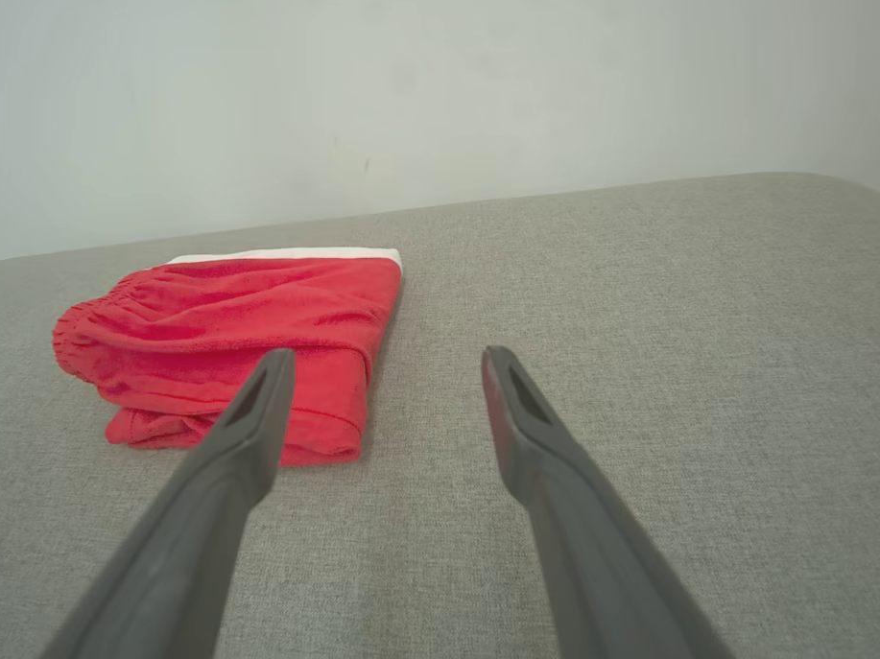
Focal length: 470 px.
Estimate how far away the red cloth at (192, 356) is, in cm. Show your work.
Actual size ~ 17.0 cm
Edge pixels: (57, 356), (374, 356)
Size in the image = 374 - 57 = 317 px
Depth = focal length * actual size / size in the image = 470 * 17.0 / 317 = 25.2 cm
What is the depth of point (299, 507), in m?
0.213
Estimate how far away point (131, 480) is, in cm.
23.9
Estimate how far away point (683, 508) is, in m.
0.187
